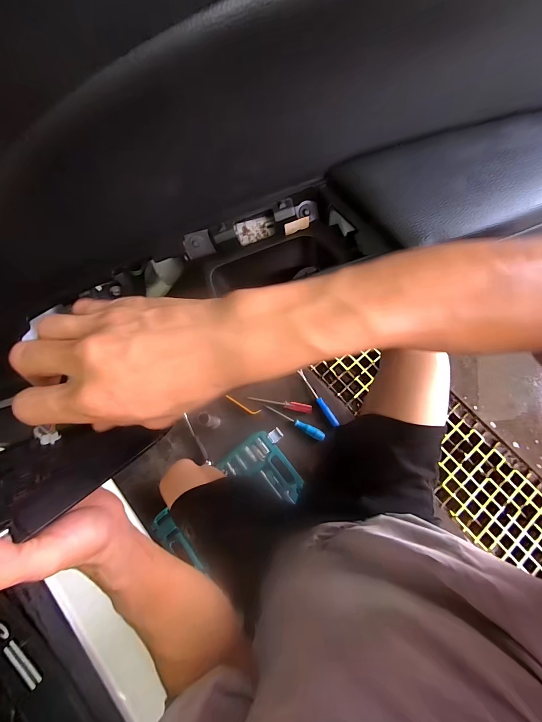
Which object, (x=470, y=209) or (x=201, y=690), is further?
(x=201, y=690)

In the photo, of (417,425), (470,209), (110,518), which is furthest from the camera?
(417,425)

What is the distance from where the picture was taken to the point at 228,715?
0.247m

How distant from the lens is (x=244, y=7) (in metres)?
0.123

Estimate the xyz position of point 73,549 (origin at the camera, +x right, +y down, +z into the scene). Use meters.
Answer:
(-0.140, 0.133, 0.208)

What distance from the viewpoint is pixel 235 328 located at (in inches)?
6.78

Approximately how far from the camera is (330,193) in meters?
0.242

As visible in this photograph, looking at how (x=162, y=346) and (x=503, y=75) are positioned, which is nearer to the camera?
(x=162, y=346)

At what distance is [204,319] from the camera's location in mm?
178

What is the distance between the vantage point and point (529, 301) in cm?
16.9

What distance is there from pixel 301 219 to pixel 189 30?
0.484 feet

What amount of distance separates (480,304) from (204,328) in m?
0.161

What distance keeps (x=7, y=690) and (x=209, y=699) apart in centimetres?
46.4

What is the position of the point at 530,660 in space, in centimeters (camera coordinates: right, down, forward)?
(13.0, 15.0, 14.7)

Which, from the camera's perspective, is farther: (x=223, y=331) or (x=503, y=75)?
(x=503, y=75)

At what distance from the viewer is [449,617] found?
0.192 m

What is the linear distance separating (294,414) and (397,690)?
28.06 inches

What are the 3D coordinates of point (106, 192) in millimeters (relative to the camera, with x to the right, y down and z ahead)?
(-103, -105, 184)

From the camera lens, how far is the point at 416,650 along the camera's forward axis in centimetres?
18.7

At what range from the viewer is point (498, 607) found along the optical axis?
0.176 m

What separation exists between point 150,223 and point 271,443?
70.7 centimetres

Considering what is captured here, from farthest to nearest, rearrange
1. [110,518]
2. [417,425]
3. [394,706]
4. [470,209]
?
[417,425] > [110,518] > [470,209] > [394,706]

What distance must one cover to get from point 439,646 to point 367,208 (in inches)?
11.88
